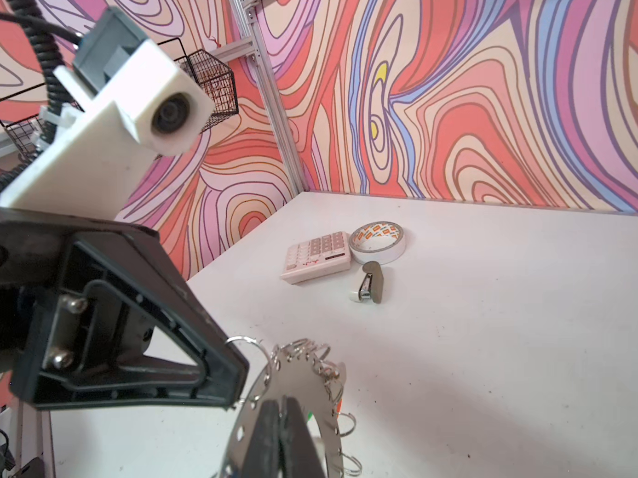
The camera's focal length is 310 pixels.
Question: Is the surface at (624, 15) nearer to the camera than the surface at (565, 346), or the other way round?
Answer: the surface at (565, 346)

Question: From the camera, how far is the surface at (627, 171)?
Answer: 48.0 cm

Question: For this image, determine the depth of the surface at (136, 92).
Answer: 10.6 cm

Question: camera to the surface at (384, 213) longer than camera to the surface at (435, 401)?
Answer: yep

Question: I'd like the distance from the camera to the surface at (117, 153).
Answer: 12.2 cm

Question: How distant is the surface at (435, 401) from the surface at (384, 213)?
Answer: 38.6 cm

